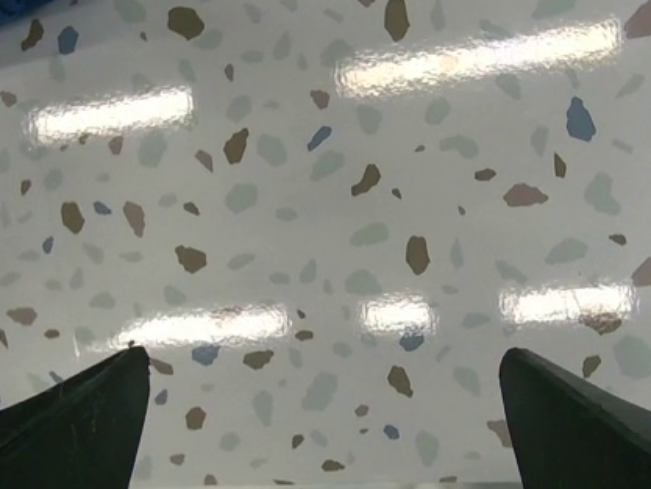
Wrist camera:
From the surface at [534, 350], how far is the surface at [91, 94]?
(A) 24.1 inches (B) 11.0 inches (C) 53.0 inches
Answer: B
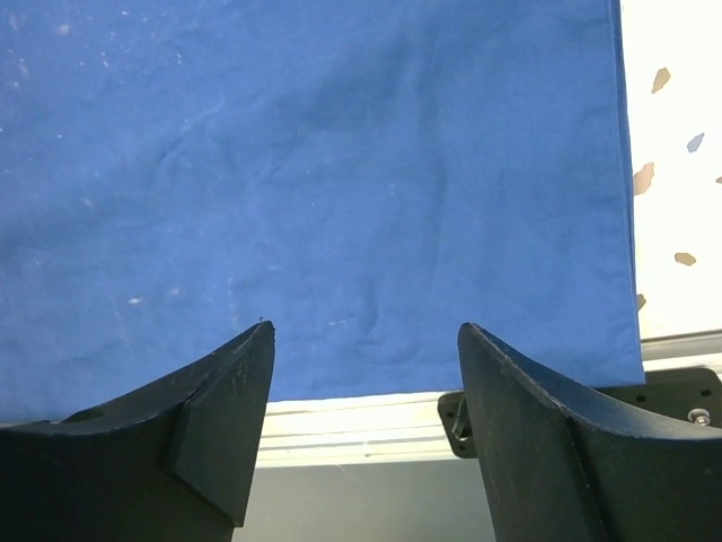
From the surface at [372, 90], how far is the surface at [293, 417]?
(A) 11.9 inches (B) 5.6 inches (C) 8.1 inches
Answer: A
